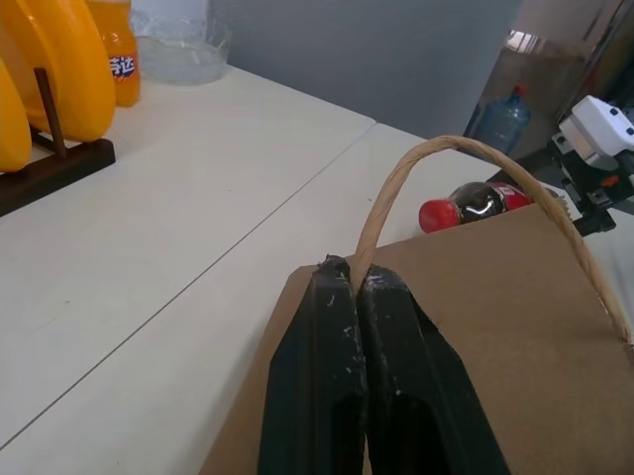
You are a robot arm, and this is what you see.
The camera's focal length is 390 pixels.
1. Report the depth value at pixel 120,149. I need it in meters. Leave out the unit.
0.41
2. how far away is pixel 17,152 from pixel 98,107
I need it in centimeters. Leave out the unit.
7
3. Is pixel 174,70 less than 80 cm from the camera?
Yes
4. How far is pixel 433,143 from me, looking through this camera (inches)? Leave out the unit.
4
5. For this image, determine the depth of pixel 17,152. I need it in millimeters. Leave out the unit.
286
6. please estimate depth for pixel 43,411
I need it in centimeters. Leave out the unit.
21
